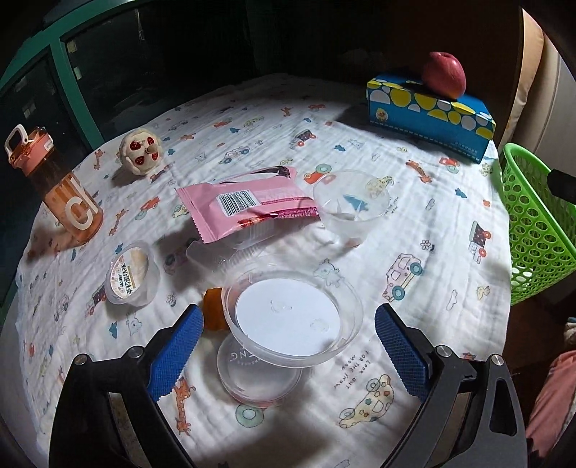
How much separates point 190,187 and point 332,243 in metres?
0.142

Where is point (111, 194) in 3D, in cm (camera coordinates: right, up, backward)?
(-34.0, 9.7, -31.9)

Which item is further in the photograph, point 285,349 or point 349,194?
point 349,194

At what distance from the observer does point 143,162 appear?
303 millimetres

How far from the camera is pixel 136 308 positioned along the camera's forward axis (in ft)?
0.602

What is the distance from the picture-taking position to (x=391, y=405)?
0.115m

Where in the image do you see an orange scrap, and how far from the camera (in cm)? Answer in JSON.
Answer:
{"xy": [212, 310], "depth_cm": 15.9}

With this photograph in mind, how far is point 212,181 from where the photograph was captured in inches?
10.91

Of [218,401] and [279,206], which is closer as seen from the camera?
[218,401]

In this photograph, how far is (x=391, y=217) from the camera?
0.699 feet

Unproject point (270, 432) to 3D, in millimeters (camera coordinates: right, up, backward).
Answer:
(-12, -135, -117)

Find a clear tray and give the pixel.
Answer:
[248, 239]

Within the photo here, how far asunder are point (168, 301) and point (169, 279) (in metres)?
0.025

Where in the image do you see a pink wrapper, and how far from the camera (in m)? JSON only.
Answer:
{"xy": [245, 202], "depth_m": 0.174}

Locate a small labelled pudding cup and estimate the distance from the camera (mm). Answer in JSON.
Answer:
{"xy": [131, 274], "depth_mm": 183}

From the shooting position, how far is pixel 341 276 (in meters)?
0.184

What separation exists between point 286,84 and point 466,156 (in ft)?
1.716

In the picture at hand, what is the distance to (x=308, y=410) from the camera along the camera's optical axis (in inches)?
4.91

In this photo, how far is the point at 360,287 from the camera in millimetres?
176

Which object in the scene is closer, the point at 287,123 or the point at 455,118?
the point at 455,118

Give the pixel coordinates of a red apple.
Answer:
[445,74]

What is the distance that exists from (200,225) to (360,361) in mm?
154

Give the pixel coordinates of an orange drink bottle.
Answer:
[61,187]
